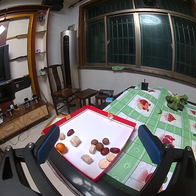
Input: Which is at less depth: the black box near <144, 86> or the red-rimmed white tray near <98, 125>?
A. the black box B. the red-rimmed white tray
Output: B
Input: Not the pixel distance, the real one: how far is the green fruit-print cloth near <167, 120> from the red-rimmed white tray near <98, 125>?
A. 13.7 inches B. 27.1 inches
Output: A
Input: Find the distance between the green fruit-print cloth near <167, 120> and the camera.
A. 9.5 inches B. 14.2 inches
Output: B
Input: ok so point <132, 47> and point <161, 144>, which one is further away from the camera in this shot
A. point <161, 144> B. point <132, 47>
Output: B
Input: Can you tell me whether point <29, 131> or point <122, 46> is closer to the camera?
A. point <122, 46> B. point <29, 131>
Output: B
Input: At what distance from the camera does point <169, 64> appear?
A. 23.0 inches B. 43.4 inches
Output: B
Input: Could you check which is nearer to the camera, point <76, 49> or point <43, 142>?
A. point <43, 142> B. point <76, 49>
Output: A
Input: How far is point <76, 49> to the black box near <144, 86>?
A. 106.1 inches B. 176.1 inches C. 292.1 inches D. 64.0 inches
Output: D
